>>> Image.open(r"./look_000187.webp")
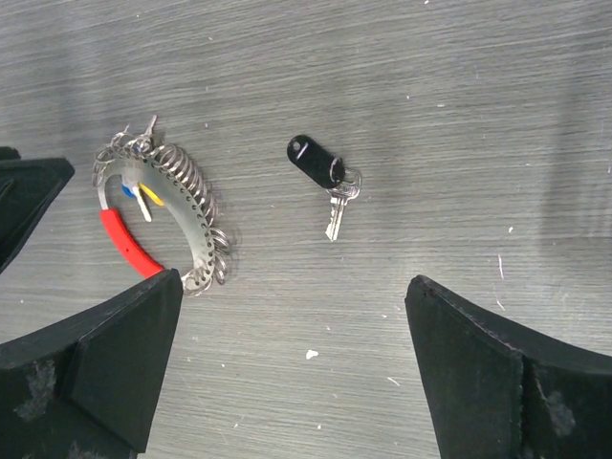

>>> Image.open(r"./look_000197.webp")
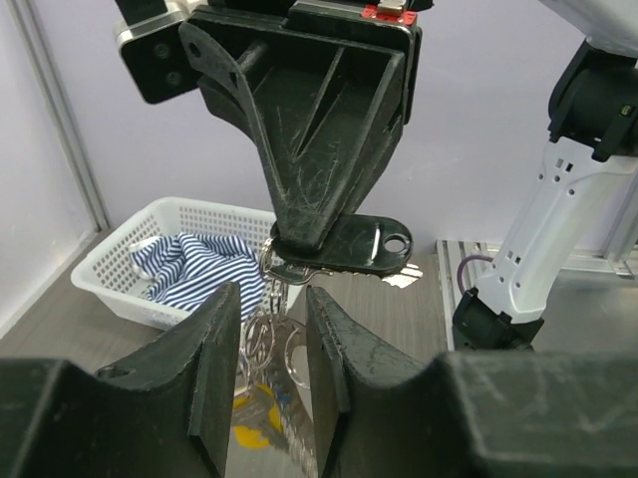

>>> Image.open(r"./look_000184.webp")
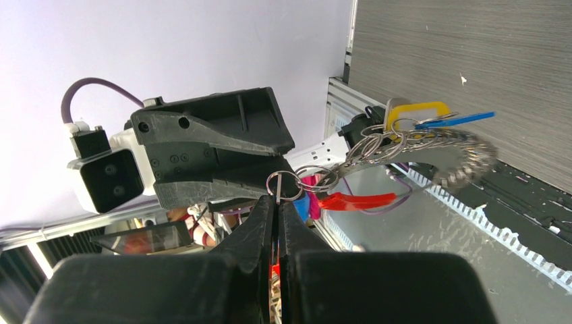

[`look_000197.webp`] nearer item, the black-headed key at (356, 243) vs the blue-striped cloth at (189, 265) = the black-headed key
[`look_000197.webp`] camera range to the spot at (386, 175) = 79.1cm
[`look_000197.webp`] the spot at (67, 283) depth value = 76.4cm
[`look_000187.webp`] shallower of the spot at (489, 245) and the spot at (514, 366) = the spot at (514, 366)
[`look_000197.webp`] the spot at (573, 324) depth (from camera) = 68.9cm
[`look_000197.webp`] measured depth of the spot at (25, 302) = 73.2cm
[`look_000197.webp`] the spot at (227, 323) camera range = 11.0cm
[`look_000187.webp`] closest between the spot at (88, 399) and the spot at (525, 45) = the spot at (88, 399)
